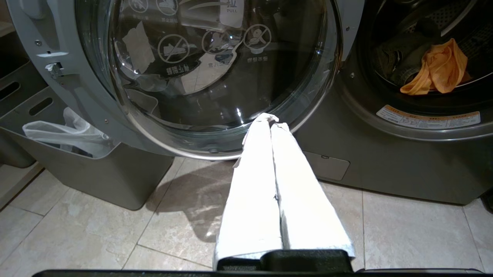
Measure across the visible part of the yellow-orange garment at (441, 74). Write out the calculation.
Physical span ≈ 10.9 cm
Edges: (421, 61), (456, 85)
Span in the image = √((456 - 421)² + (85 - 61)²) = 42 px
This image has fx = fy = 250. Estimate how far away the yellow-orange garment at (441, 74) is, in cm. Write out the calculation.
Distance from the camera = focal length · physical span / span in the image = 250 · 10.9 / 42 = 64.9 cm
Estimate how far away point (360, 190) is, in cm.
91.1
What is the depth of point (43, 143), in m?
0.652
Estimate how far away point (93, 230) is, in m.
0.809
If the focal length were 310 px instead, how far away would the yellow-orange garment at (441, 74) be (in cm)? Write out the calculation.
Distance from the camera = focal length · physical span / span in the image = 310 · 10.9 / 42 = 80.5 cm
